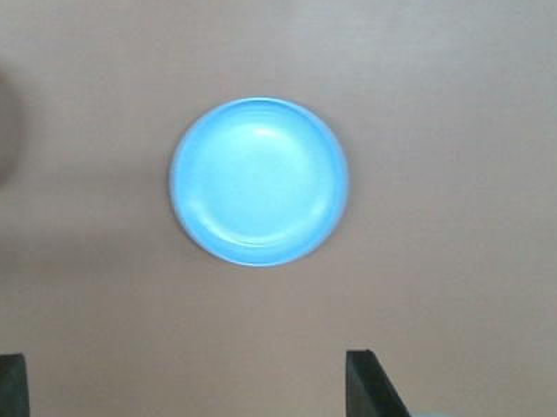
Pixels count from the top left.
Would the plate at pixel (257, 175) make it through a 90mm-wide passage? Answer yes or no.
No.
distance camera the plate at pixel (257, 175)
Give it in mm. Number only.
634
